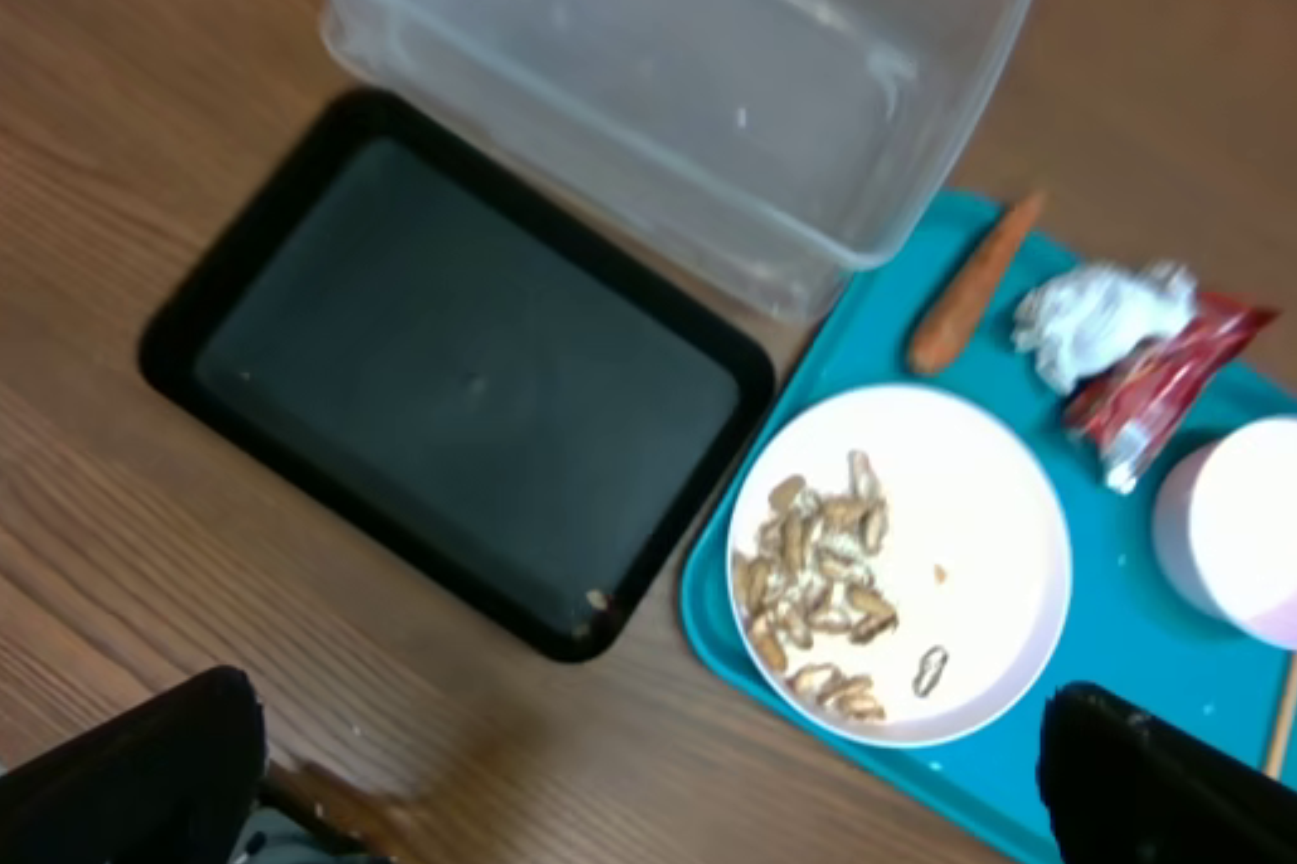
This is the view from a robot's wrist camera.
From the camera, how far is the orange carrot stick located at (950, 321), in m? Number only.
0.440

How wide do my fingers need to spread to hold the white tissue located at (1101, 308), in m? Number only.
0.053

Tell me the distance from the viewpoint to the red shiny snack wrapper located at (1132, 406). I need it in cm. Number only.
44.6

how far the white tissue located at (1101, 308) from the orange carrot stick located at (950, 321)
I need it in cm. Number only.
8.1

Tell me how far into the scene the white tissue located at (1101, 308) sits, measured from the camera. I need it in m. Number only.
0.436

